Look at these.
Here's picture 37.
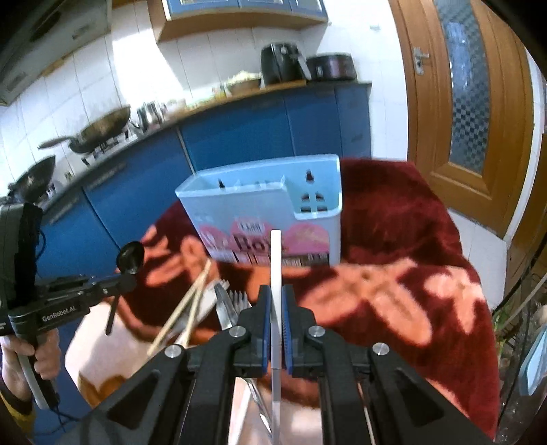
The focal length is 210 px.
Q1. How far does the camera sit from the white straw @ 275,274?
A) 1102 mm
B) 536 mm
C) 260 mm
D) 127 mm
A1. D) 127 mm

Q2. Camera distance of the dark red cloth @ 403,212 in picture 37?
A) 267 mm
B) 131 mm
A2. A) 267 mm

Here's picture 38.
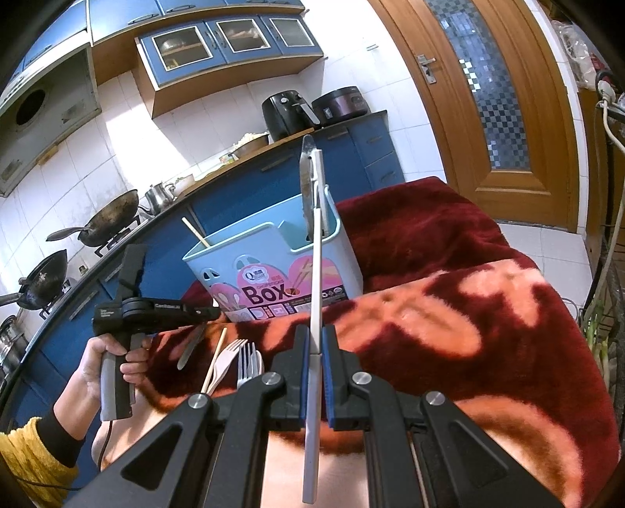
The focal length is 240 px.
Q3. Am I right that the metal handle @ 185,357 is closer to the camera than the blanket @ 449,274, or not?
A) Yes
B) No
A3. B) No

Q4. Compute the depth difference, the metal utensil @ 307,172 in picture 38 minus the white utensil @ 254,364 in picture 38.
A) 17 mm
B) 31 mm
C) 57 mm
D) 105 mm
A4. B) 31 mm

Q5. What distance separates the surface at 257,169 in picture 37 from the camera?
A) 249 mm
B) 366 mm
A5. A) 249 mm

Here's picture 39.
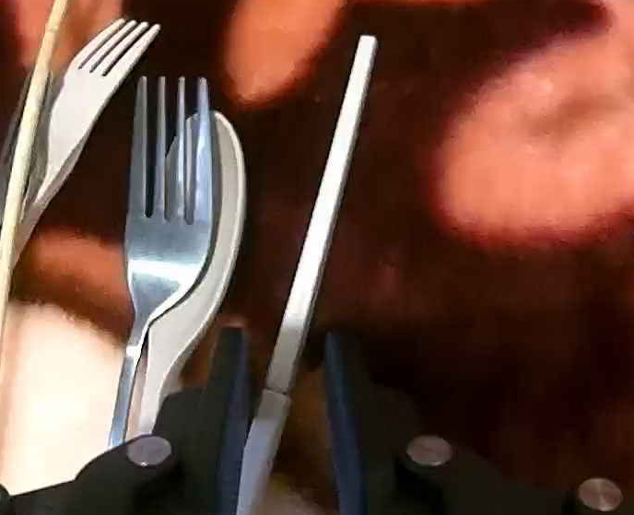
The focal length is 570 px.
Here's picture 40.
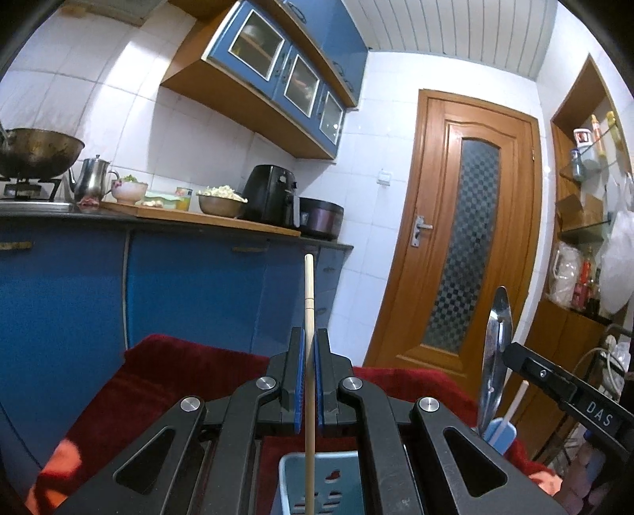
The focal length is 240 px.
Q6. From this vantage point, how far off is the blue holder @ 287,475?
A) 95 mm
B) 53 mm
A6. A) 95 mm

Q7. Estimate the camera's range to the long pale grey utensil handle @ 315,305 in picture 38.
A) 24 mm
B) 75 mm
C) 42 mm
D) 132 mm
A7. D) 132 mm

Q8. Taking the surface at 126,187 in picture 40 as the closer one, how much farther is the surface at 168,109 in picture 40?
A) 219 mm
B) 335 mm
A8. A) 219 mm

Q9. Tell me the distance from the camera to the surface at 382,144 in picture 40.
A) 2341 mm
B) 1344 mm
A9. B) 1344 mm

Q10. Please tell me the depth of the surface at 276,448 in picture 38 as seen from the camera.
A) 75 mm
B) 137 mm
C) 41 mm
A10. B) 137 mm

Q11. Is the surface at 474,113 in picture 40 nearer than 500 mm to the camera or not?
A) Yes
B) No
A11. B) No

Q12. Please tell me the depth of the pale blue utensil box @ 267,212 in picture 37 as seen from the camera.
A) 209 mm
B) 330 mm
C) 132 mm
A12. A) 209 mm

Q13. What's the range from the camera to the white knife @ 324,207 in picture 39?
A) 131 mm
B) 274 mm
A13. A) 131 mm

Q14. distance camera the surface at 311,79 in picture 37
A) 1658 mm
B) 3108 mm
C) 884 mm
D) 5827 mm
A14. C) 884 mm

